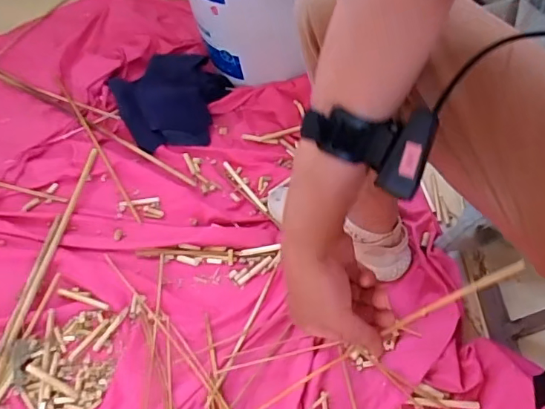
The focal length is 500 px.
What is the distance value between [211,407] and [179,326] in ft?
0.409

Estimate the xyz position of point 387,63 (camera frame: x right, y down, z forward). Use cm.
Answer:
(8.6, -10.5, 35.5)

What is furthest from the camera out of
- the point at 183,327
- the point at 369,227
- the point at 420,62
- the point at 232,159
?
the point at 232,159

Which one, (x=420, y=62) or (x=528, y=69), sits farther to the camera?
(x=528, y=69)

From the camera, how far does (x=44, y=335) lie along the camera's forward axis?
761 millimetres

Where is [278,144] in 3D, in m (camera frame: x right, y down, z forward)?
(0.015, -0.109, 0.886)

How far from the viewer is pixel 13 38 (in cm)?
107.0

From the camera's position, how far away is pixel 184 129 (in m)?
0.907

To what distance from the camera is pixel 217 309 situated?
75.0 cm

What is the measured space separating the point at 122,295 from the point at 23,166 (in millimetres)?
327

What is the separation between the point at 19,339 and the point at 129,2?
2.287 feet

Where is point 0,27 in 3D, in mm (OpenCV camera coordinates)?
(-620, -414, 1213)

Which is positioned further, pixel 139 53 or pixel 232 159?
pixel 139 53

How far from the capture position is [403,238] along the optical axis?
69.7 centimetres

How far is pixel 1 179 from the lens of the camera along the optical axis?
36.04 inches

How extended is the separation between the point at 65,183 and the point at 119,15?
1.301ft

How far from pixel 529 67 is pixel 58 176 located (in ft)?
2.493

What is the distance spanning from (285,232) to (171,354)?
40.7 centimetres

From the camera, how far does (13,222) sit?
0.857 meters

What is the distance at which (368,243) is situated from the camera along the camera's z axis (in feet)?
2.302

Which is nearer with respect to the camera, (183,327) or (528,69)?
(528,69)

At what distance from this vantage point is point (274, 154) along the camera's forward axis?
2.868 ft

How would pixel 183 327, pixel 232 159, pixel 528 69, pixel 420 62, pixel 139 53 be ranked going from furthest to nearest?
1. pixel 139 53
2. pixel 232 159
3. pixel 183 327
4. pixel 528 69
5. pixel 420 62
